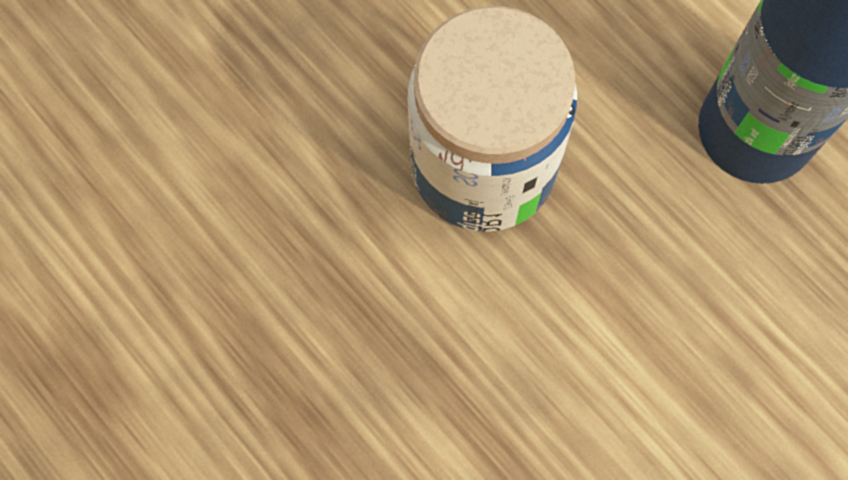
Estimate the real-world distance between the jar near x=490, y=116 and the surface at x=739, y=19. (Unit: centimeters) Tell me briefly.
Somewhere around 19.8 centimeters.
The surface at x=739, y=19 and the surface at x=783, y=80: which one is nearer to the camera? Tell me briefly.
The surface at x=783, y=80 is nearer the lens.
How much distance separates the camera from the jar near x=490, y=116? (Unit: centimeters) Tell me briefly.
That's 46.3 centimeters.
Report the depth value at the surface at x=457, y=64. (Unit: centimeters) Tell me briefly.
Its depth is about 47.0 centimeters.
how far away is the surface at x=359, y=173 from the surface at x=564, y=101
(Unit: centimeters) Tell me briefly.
Just about 13.9 centimeters.
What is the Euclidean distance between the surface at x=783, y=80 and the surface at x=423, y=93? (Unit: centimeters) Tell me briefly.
Best guess: 14.8 centimeters.
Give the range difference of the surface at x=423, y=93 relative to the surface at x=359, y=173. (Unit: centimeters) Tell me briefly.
Around -10.2 centimeters, I think.
